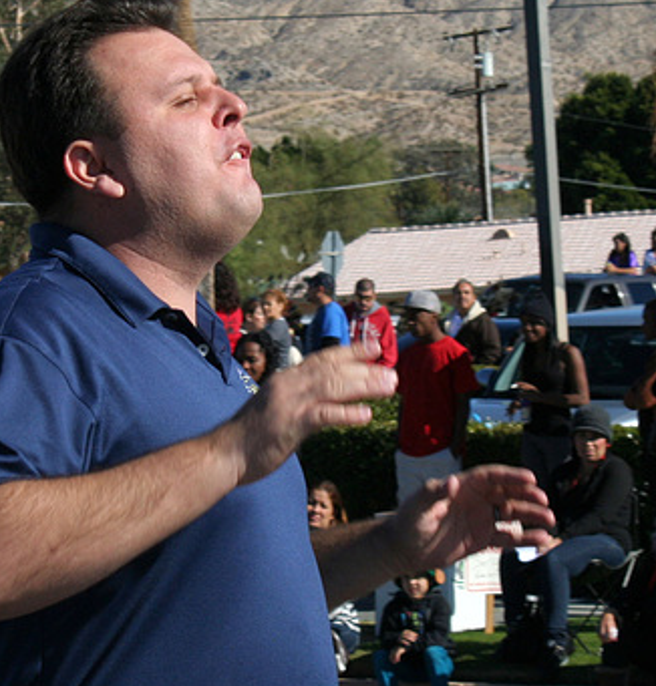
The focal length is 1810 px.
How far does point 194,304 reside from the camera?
2.63 metres

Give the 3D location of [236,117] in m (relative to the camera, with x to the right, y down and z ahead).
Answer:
(-0.13, -0.32, 2.59)

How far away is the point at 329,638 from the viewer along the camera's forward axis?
2.49m

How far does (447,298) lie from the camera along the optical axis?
47591 mm

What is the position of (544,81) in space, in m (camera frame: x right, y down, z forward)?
(1.66, -2.01, 13.91)

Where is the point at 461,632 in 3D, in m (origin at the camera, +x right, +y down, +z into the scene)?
(0.97, 2.11, 13.27)

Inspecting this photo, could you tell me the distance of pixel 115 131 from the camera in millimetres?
2470

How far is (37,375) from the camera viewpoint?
217 cm

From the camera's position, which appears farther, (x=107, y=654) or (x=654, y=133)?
(x=654, y=133)

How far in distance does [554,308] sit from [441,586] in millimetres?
2525

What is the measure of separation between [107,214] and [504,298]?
1052 inches

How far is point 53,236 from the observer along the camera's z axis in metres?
2.49

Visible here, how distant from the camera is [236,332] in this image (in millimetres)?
15711

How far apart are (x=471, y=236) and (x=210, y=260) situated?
171 feet

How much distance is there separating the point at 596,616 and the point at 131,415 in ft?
37.2

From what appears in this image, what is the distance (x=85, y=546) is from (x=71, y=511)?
0.14 feet

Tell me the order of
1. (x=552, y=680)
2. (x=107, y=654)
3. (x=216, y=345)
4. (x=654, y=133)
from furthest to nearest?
(x=654, y=133) → (x=552, y=680) → (x=216, y=345) → (x=107, y=654)

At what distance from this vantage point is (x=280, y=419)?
83.0 inches

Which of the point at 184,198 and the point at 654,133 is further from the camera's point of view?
the point at 654,133

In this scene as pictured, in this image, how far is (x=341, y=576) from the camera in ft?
9.08

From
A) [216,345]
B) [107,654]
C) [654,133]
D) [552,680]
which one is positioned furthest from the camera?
[654,133]

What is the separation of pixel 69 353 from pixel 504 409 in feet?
46.7

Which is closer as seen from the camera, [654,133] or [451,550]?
[451,550]
